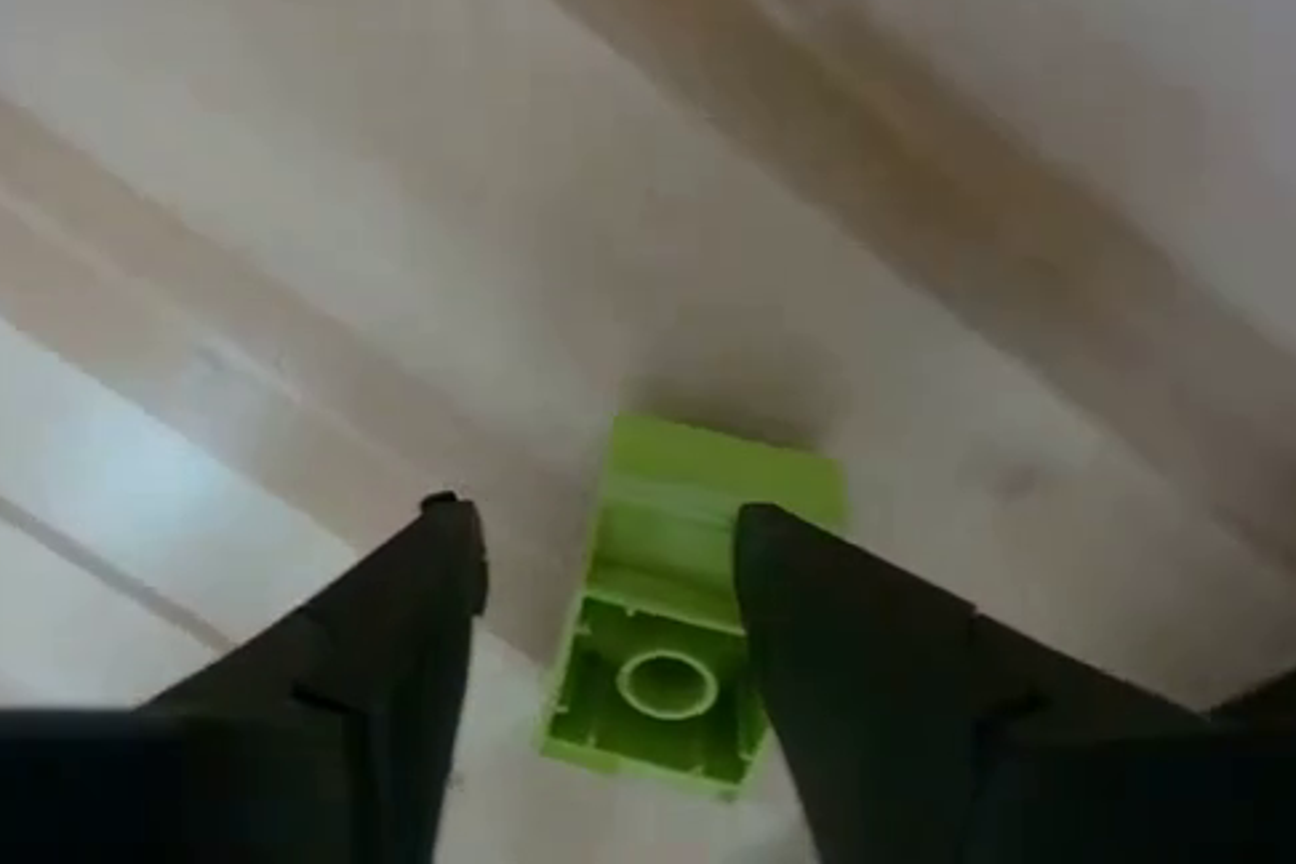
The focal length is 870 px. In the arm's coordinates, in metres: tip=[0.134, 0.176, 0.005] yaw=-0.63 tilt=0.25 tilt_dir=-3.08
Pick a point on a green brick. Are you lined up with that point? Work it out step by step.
Green brick: at (684, 604)
Going straight down, the gripper lands at: (616, 512)
Error right in the image: about 0.010 m
Error up in the image: about -0.010 m
Image right, in the arm's axes = (cos(yaw), sin(yaw)) = (cos(-0.63), sin(-0.63)) = (0.808, -0.589)
Image up, in the arm's axes = (-sin(yaw), cos(yaw)) = (0.589, 0.808)
Move = error right * image right + error up * image up = 0.010 * (0.808, -0.589) + (-0.010) * (0.589, 0.808) = (0.002, -0.014) m
Goal = tip + move = (0.134, 0.176) + (0.002, -0.014) = (0.136, 0.162) m
Length of the move = sqrt(0.002^2 + (-0.014)^2) = 0.014 m
Lined up (within 0.02 m)? 0.014 < 0.02, so yes
